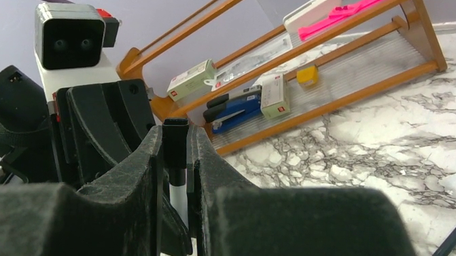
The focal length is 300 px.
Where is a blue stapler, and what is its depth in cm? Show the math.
Pixel: (232, 108)
Edge pixels: (205, 121), (260, 95)
Size in the image = √((260 - 205)² + (121 - 95)²) = 61 px
Real size ≈ 15.2 cm
Distance = focal length · real size / size in the image = 300 · 15.2 / 61 = 74.8 cm
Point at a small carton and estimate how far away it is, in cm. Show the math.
Pixel: (186, 83)
Edge pixels: (168, 91), (215, 70)
Size in the image = √((215 - 168)² + (91 - 70)²) = 51 px
Real size ≈ 11.7 cm
Distance = focal length · real size / size in the image = 300 · 11.7 / 51 = 68.8 cm
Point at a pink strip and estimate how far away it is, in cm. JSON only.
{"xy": [344, 11], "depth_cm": 47.8}
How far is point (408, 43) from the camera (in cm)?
56.9
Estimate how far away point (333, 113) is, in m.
0.563
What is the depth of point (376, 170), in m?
0.425
